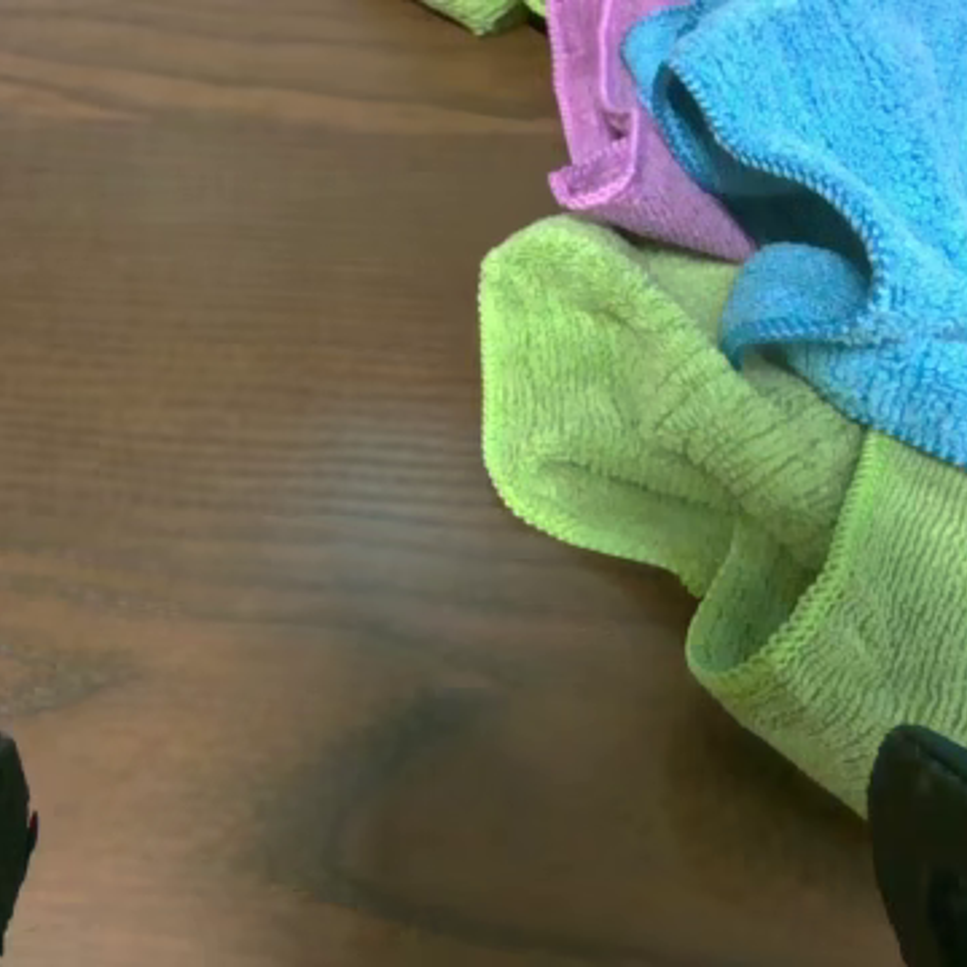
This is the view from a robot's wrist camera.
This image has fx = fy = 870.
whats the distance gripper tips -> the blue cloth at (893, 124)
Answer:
17.7 centimeters
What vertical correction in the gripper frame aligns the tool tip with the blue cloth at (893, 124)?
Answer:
up 6.3 centimeters
